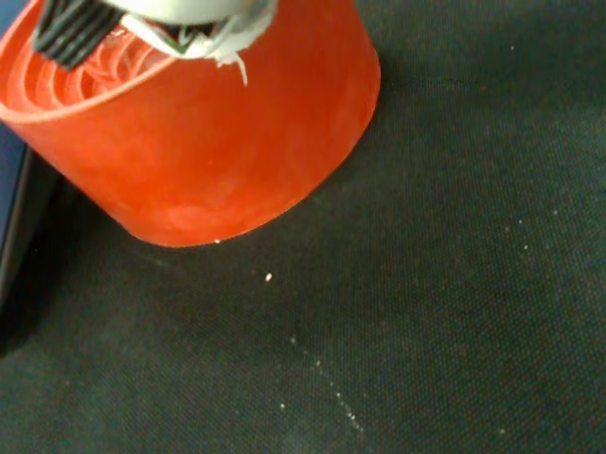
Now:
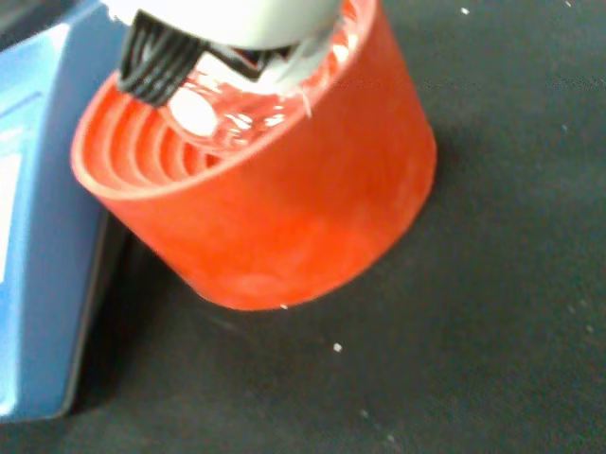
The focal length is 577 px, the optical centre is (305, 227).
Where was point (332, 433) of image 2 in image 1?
[259, 363]
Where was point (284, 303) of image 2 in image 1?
[217, 237]
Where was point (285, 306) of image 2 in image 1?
[218, 241]
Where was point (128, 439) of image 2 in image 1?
[49, 379]
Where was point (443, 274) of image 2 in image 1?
[380, 200]
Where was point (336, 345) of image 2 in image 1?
[268, 276]
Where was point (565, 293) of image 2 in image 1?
[502, 212]
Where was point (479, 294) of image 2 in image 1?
[415, 218]
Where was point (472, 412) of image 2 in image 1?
[401, 335]
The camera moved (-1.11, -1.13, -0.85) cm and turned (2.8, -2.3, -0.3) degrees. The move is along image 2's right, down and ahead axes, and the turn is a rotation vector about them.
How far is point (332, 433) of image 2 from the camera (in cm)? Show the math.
Same point in image 1: (259, 363)
Lens distortion: small
Corrected for the turn = (259, 363) rotated by (-2.8, 2.3, 0.3) degrees = (281, 393)
Parallax in x = 281 − 332 = -51 px
Pixels from centre = 281 − 305 = -24 px
Depth = (focal length × move right − pixels from centre × move ahead) / parallax = (577 × (-1.11) − (-24) × (-0.85)) / (-51) = (-640.47 − 20.4) / (-51) = -660.87 / (-51) = 13.0 cm
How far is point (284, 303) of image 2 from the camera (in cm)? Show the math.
Same point in image 1: (217, 237)
Lens distortion: small
Corrected for the turn = (217, 237) rotated by (-2.8, 2.3, 0.3) degrees = (240, 265)
Parallax in x = 240 − 284 = -44 px
Pixels from centre = 240 − 305 = -65 px
Depth = (focal length × move right − pixels from centre × move ahead) / parallax = (577 × (-1.11) − (-65) × (-0.85)) / (-44) = (-640.47 − 55.25) / (-44) = -695.72 / (-44) = 15.8 cm
